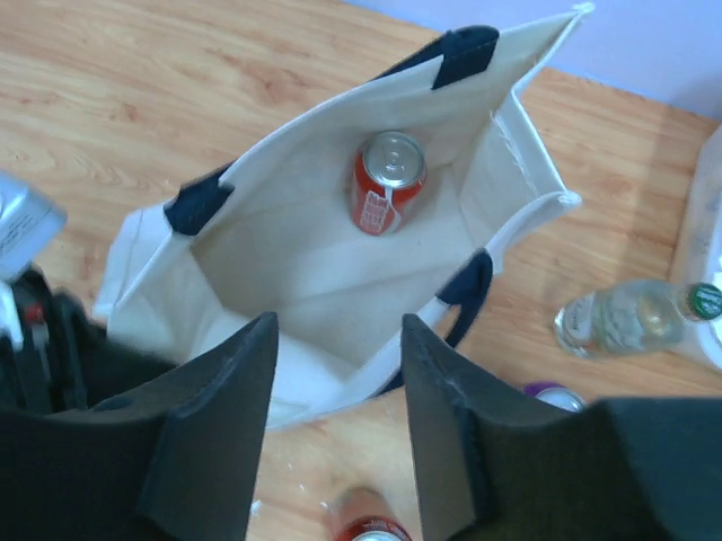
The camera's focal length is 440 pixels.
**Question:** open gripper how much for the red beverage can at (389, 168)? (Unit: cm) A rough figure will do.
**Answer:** 6 cm.

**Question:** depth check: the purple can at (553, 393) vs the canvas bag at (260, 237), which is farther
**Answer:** The canvas bag.

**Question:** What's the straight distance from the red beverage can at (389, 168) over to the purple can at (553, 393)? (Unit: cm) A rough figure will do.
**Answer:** 22 cm.

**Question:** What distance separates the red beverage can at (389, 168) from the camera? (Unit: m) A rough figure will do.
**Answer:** 0.38 m.

